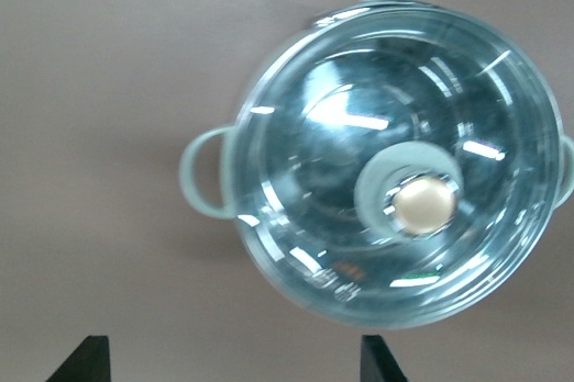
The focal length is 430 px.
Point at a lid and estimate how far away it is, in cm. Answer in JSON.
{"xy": [411, 211], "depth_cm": 25.9}
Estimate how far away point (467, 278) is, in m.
0.35
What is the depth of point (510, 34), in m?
0.42
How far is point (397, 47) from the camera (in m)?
0.32
